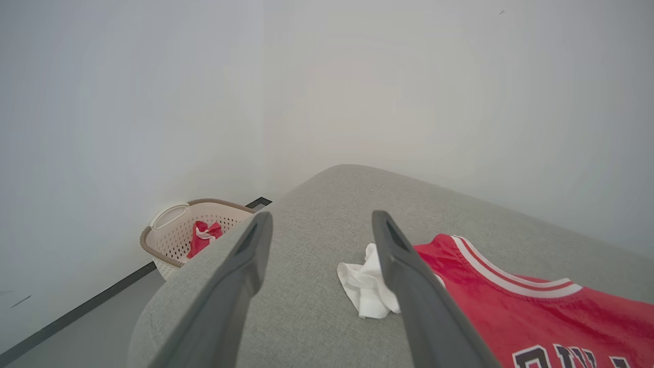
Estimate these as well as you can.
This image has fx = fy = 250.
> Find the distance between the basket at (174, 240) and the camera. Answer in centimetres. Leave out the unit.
64.8
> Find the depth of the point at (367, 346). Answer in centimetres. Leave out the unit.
22.3
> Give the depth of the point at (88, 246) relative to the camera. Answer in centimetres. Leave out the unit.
49.5
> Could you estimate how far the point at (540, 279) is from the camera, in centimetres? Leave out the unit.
26.9
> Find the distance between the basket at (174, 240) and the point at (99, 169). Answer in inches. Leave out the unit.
10.0
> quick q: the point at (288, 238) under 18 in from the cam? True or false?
True.
